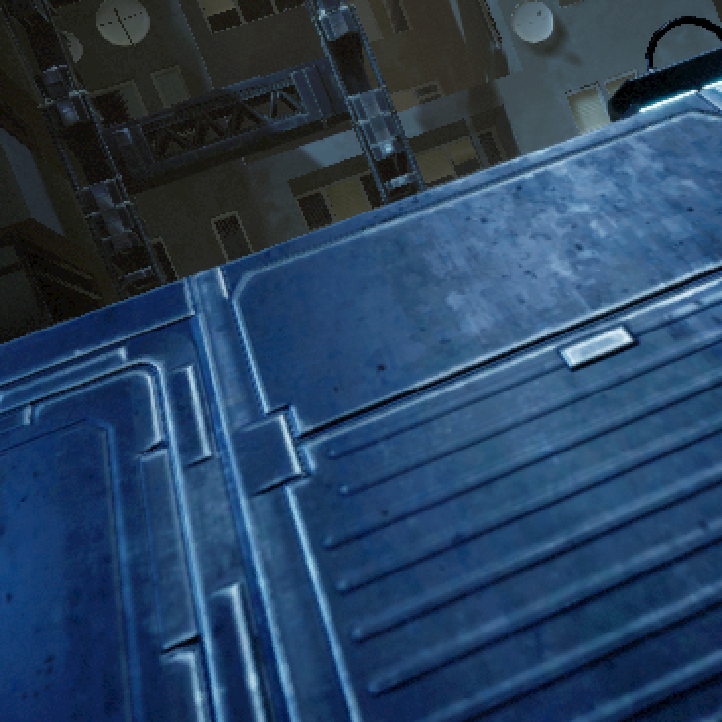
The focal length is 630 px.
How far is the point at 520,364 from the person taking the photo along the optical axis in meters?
0.82

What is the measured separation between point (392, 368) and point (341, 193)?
13553mm

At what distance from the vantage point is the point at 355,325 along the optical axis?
94 cm

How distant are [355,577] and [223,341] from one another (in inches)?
17.2

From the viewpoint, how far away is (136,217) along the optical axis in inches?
423

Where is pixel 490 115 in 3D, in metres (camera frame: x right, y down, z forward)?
(2.79, -5.10, 13.39)

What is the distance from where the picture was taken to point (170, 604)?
2.38ft

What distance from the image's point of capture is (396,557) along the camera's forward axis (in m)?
0.69

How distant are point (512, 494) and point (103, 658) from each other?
0.49 meters

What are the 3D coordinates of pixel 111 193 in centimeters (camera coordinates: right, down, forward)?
(-386, -258, 1075)

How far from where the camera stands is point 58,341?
1.06 meters

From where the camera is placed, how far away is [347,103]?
35.7 feet

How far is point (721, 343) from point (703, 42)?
15734 millimetres

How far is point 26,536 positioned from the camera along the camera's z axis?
0.83 meters

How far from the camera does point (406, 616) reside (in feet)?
2.13

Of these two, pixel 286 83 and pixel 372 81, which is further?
pixel 372 81

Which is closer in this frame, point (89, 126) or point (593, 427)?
point (593, 427)

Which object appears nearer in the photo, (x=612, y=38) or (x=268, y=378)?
(x=268, y=378)

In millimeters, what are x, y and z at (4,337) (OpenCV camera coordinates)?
(-5170, -290, 10070)

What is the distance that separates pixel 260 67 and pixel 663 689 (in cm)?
1587

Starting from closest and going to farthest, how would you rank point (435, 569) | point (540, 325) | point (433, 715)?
point (433, 715) → point (435, 569) → point (540, 325)

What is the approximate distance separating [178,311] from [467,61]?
17.1 m

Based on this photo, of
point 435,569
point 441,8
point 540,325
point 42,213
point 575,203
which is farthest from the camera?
point 441,8
